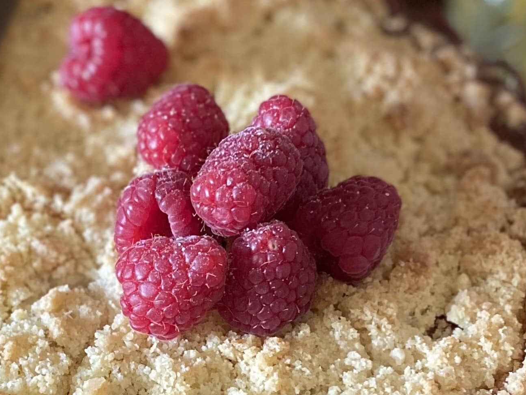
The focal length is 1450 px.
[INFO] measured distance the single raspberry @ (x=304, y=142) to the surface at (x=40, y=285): 7.3 centimeters
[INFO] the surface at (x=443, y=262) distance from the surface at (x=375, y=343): 3.1 centimeters
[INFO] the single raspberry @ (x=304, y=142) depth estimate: 33.9 centimeters
